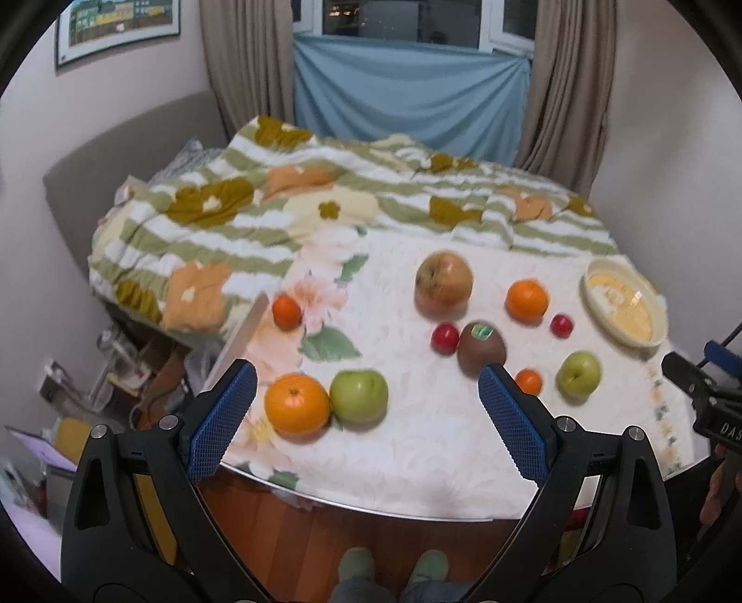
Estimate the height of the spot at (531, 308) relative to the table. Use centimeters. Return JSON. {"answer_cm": 3.0}
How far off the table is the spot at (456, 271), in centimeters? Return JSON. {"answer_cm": 6.2}
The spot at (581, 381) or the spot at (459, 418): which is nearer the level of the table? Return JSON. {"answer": "spot at (459, 418)"}
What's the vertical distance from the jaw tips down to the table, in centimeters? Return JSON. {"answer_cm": 14.9}
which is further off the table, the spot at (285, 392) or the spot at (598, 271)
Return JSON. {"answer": "spot at (285, 392)"}
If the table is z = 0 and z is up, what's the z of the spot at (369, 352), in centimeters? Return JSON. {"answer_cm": 0.0}
